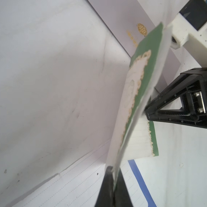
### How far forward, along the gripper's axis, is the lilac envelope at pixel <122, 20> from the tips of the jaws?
About 0.188 meters.

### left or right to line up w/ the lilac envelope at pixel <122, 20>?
Right.

